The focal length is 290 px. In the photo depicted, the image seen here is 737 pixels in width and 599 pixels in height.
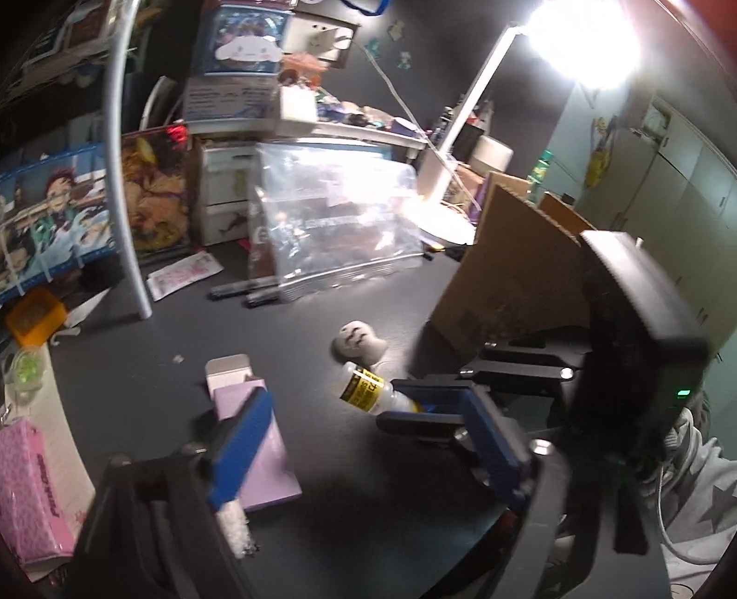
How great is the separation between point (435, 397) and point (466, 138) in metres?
0.645

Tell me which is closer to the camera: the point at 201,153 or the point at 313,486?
the point at 313,486

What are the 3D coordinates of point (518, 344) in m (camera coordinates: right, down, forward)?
(0.101, 0.029, 0.170)

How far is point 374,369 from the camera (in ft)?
0.835

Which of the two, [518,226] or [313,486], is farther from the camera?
[518,226]

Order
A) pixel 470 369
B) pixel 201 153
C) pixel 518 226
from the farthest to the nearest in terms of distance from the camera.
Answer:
pixel 201 153
pixel 518 226
pixel 470 369

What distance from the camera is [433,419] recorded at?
5.31 inches

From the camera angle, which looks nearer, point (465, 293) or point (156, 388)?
point (156, 388)

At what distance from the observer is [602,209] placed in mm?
1858

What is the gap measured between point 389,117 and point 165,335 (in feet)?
1.508

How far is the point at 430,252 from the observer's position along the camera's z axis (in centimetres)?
44.8

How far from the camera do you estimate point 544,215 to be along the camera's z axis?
0.171 meters

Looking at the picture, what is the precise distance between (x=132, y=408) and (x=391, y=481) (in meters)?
0.212

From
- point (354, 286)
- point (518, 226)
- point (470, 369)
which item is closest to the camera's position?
point (470, 369)

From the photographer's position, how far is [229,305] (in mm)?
258

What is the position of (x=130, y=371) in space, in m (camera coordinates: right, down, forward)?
(-0.202, 0.058, 0.171)

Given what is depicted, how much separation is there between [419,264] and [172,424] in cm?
36.1

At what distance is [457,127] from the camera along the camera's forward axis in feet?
1.412

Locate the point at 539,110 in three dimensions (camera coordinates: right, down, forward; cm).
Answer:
(41.1, -46.2, 48.0)

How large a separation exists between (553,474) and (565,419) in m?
0.074

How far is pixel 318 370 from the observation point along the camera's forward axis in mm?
238

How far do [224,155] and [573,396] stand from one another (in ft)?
1.177

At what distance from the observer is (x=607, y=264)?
87 mm
